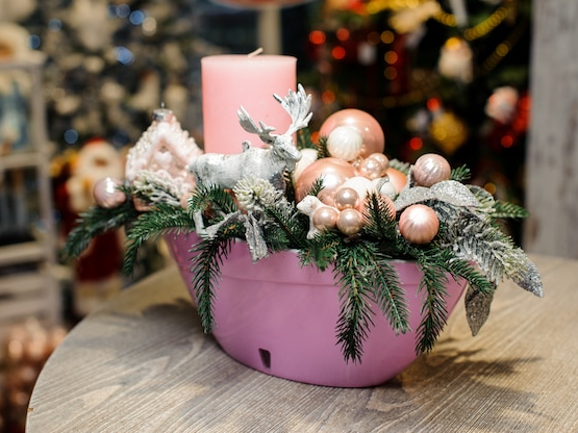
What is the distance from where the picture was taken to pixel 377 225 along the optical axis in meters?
0.72

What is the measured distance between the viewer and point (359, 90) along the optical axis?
268cm

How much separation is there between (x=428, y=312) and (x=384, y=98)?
197 cm

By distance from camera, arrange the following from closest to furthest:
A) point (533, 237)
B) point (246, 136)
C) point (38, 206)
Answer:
1. point (246, 136)
2. point (533, 237)
3. point (38, 206)

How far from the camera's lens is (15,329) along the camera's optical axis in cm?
228

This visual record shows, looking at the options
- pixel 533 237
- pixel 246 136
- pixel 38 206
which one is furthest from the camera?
pixel 38 206

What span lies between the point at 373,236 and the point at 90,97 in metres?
2.17

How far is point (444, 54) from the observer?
2318 millimetres

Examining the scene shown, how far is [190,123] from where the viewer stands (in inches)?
116

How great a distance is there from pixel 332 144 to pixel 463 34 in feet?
5.24

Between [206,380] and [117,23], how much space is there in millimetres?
2179

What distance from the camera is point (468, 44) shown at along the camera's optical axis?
7.58 ft

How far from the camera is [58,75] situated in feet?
8.73

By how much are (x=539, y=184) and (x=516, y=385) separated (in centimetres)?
132

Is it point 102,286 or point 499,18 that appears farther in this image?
point 102,286

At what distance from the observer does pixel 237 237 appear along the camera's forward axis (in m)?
0.78

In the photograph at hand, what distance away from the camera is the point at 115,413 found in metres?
0.75

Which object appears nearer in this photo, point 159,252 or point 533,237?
point 533,237

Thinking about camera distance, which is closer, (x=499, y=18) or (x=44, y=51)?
(x=499, y=18)

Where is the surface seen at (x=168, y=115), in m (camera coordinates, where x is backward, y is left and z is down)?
(-0.89, 0.15, -0.12)

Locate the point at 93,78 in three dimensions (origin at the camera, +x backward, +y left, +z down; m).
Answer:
(-2.70, 0.72, -0.51)

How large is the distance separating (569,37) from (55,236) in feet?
5.92

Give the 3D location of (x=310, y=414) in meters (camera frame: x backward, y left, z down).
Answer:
(-0.74, -0.02, 0.20)
